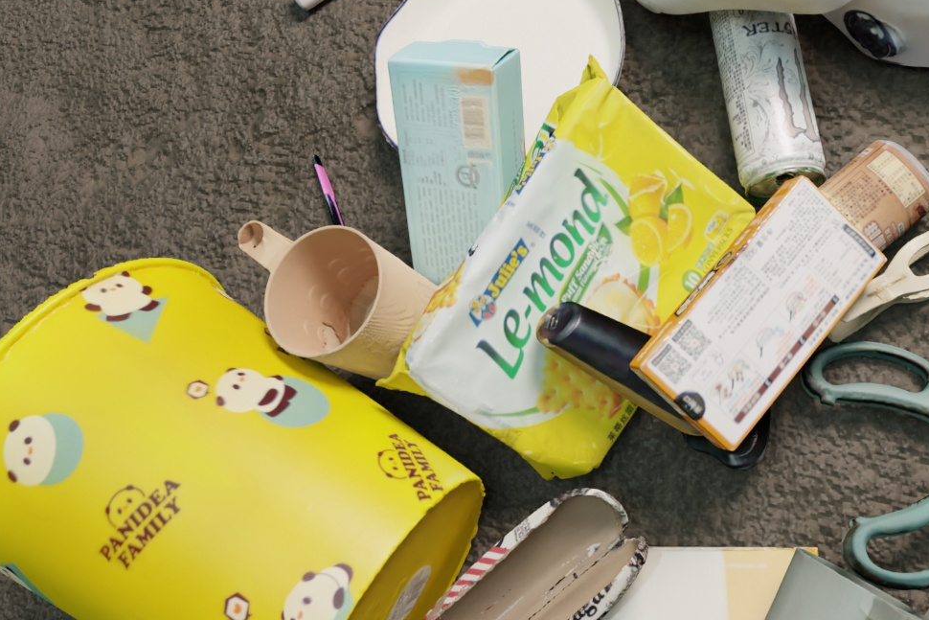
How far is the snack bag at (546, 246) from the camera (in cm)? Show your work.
Edge pixels: (669, 135), (487, 434)
Physical size: about 22.9 cm
Apparent size = sqrt((669 - 487)^2 + (434 - 135)^2) = 350 px
Focal length: about 880 px
Depth = focal length * physical size / apparent size = 880 * 22.9 / 350 = 57.6 cm
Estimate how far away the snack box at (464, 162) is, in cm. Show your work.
Edge pixels: (424, 42), (438, 283)
Physical size: about 16.7 cm
Apparent size = sqrt((438 - 424)^2 + (283 - 42)^2) = 241 px
Depth = focal length * physical size / apparent size = 880 * 16.7 / 241 = 61.0 cm
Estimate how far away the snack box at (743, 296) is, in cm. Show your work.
Edge pixels: (846, 218), (679, 413)
Physical size: about 15.2 cm
Apparent size = sqrt((846 - 679)^2 + (413 - 218)^2) = 257 px
Depth = focal length * physical size / apparent size = 880 * 15.2 / 257 = 52.0 cm
